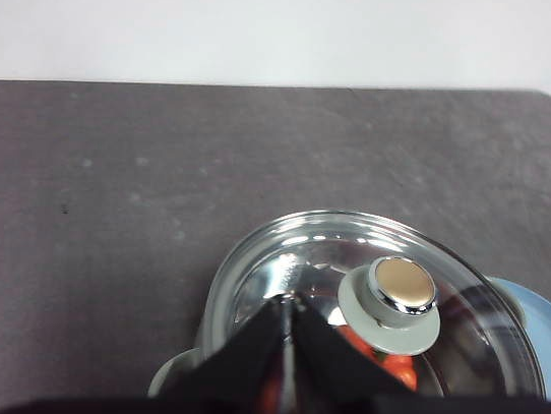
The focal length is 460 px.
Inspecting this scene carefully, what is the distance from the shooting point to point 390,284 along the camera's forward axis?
0.924 feet

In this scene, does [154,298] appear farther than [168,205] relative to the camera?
No

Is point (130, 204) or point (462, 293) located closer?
point (462, 293)

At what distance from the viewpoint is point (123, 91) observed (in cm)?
73.4

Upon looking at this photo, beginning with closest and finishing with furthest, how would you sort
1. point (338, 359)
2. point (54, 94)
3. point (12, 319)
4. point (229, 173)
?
point (338, 359), point (12, 319), point (229, 173), point (54, 94)

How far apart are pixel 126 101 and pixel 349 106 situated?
37.7cm

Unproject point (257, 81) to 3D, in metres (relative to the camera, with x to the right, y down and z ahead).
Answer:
(-0.031, -0.220, 0.816)

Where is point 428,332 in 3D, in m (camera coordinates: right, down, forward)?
(0.095, 0.078, 0.285)

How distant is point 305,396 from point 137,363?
13.81 inches

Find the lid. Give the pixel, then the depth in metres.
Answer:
(363, 276), 0.302 metres

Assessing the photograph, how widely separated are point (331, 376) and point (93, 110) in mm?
681

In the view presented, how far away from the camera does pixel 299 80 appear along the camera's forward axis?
2.750 ft

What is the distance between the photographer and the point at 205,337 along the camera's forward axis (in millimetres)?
294

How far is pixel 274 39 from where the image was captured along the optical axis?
2.520ft

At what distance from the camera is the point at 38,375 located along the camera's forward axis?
389 mm

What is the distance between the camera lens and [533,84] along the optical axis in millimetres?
1014

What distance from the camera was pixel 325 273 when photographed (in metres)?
0.402

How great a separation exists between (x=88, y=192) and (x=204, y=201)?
136mm
